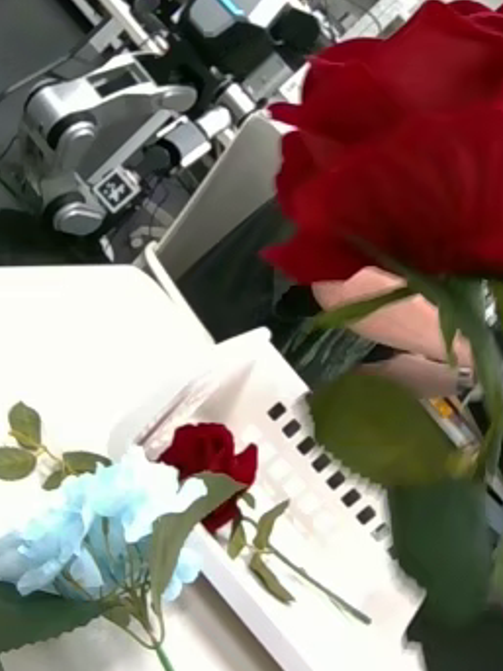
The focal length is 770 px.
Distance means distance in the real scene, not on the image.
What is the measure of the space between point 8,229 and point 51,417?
5.560ft

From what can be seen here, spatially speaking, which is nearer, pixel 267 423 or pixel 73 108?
pixel 267 423

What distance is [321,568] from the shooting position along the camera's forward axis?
82.2cm

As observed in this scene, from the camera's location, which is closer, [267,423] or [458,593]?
[458,593]

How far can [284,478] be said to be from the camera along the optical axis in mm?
865

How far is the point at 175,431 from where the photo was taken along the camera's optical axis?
27.25 inches

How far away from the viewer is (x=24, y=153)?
2212 millimetres

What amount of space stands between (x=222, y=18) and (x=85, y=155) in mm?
540

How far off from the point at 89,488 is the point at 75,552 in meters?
0.041

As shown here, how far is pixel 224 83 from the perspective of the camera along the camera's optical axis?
2146 millimetres

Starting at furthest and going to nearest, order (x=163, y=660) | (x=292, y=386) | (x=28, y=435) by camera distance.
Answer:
(x=292, y=386)
(x=28, y=435)
(x=163, y=660)

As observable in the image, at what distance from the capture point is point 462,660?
0.245m

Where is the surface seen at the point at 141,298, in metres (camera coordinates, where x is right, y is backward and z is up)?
(-0.139, -0.995, 0.050)

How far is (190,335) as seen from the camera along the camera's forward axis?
1.043m

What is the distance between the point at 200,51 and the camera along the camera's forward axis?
6.968 ft

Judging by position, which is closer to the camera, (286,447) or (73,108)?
(286,447)

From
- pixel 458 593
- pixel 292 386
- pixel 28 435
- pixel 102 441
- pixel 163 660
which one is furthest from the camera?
pixel 292 386

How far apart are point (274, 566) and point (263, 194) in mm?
789

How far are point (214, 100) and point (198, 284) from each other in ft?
3.077

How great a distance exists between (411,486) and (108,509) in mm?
314

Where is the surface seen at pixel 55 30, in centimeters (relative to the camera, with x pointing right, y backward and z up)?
(-131.7, -509.7, 206.2)

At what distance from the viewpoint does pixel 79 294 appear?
858 mm

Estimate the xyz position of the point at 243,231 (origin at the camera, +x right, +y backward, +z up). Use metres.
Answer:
(-0.013, -1.396, 0.191)
